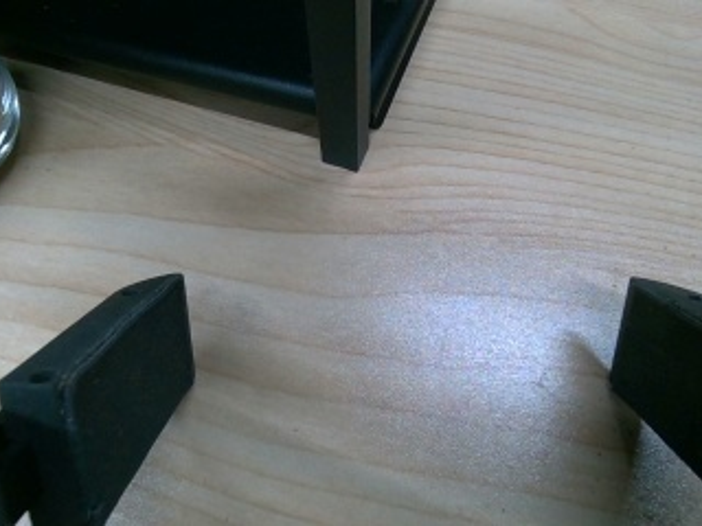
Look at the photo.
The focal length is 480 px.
the point at (x=310, y=174) z-depth: 6.4 inches.
estimated depth of the point at (x=420, y=218): 6.1 inches.
farther item, the point at (x=143, y=402) vs the point at (x=402, y=132): The point at (x=402, y=132).
distance between the point at (x=420, y=218) and the point at (x=143, y=402): 3.9 inches.
the point at (x=106, y=410) or the point at (x=431, y=345) farther away: The point at (x=431, y=345).
camera-to-point at (x=632, y=58) distance: 6.9 inches.
